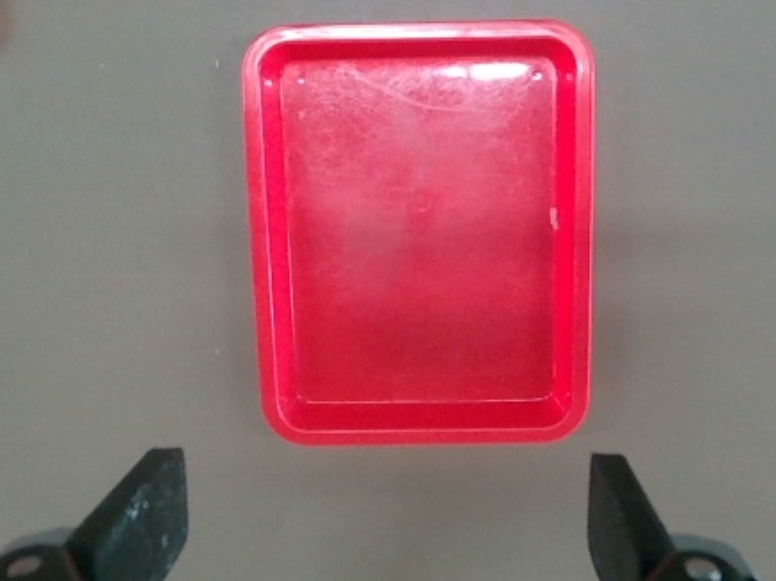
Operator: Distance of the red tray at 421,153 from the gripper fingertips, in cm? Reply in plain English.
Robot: Measured from the fingertips, the red tray at 421,153 is 40.5 centimeters away.
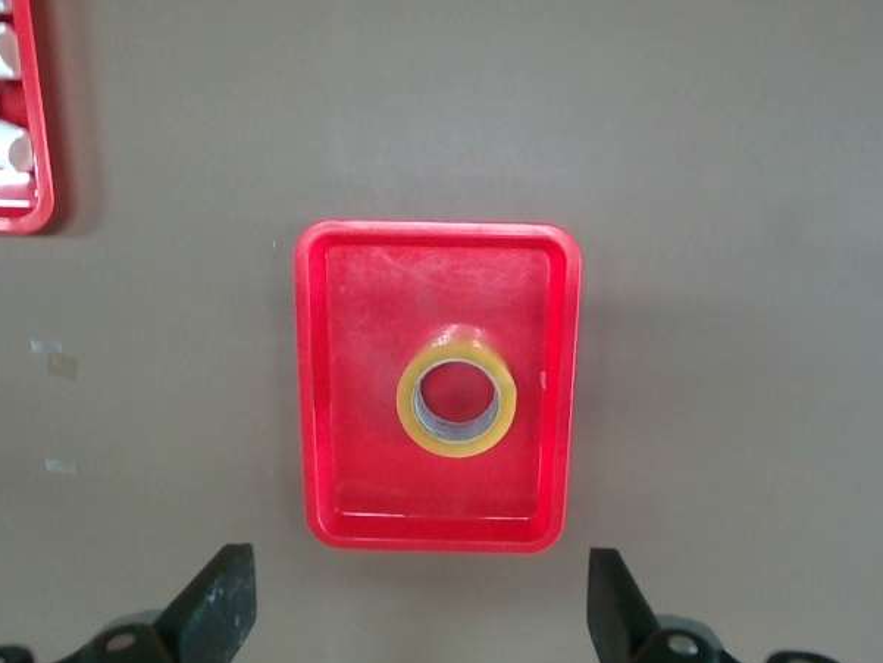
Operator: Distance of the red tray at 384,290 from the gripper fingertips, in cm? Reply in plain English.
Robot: Measured from the fingertips, the red tray at 384,290 is 42.1 centimeters away.
